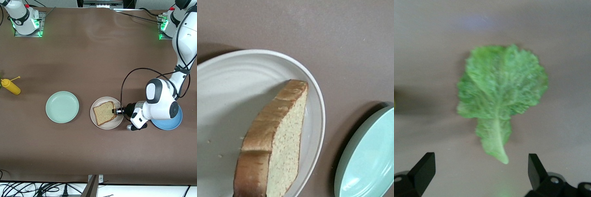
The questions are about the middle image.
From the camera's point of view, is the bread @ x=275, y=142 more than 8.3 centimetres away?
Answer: yes
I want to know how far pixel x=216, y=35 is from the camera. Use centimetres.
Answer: 18.8 centimetres, roughly.
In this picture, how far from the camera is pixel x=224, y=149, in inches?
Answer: Somewhere near 8.8 inches.
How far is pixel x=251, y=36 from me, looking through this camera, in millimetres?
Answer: It's 209 millimetres away.
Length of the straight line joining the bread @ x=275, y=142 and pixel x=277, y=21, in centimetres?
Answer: Around 11.0 centimetres, point to point.
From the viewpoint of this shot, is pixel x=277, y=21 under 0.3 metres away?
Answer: yes
